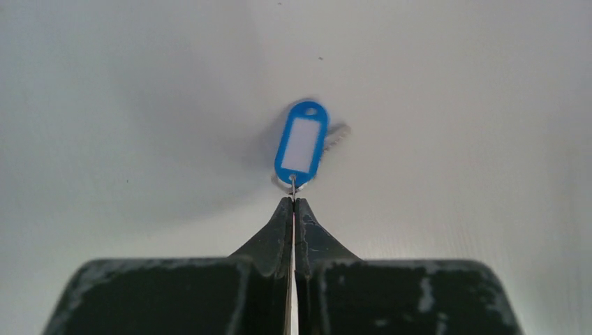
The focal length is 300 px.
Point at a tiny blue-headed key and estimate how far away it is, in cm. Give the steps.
Location: (299, 155)
Opposite edges: (290, 184), (314, 102)
Size in the image = √((314 - 290)² + (184 - 102)²) = 85 px
True size ≈ 4.7 cm
Depth = focal length · true size / size in the image = 300 · 4.7 / 85 = 16.6 cm
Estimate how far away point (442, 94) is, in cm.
18.1
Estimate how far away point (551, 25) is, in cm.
18.8
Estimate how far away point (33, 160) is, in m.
0.147
